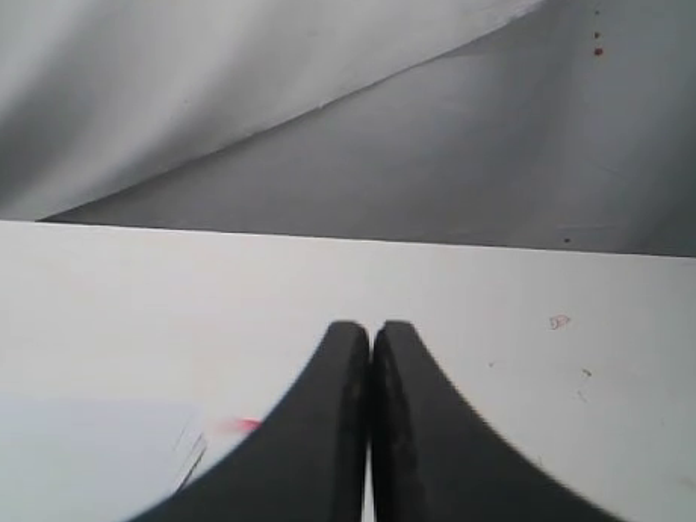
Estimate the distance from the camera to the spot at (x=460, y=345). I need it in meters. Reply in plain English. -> About 0.551 meters from the camera.
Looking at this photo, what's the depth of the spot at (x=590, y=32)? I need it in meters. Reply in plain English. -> 0.834 meters from the camera.
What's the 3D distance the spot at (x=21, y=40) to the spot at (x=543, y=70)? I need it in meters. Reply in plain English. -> Somewhere around 0.637 meters.
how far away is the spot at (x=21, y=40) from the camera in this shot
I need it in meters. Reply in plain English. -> 0.919 meters or so.
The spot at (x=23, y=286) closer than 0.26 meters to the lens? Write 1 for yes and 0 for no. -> 0
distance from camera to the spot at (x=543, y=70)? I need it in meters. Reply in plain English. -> It's 0.859 meters away.
